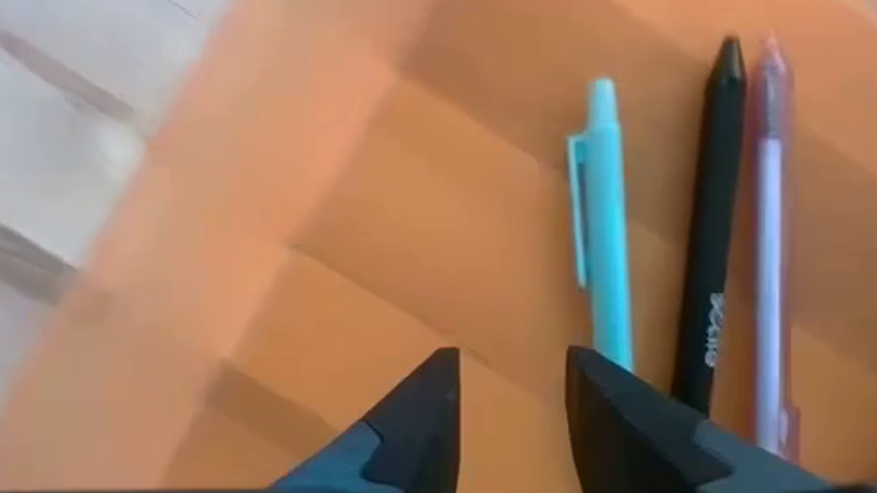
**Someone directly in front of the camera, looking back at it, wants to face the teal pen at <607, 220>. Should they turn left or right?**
Left

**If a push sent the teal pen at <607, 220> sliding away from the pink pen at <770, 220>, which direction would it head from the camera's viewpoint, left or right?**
Left

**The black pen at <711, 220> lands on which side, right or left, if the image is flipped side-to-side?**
Left

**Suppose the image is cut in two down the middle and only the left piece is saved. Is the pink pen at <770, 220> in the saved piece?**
No

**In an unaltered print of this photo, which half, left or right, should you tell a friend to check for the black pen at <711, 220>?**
Right

